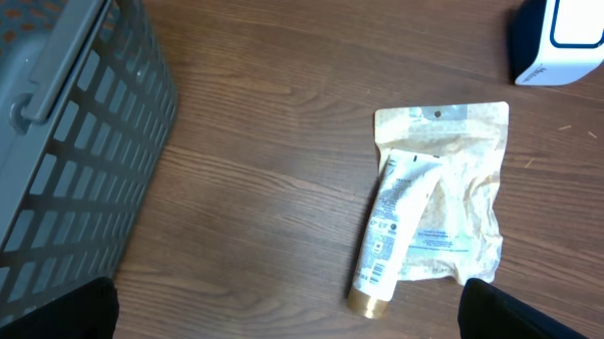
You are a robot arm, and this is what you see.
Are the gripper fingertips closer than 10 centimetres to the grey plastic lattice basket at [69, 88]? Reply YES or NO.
NO
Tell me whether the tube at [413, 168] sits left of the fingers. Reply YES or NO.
NO
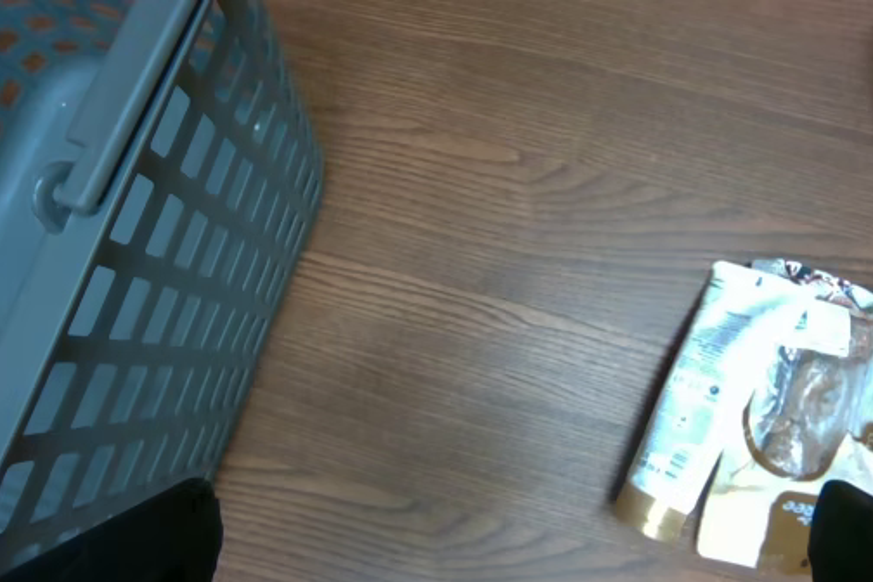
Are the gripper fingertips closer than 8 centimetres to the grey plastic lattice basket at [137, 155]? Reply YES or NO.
NO
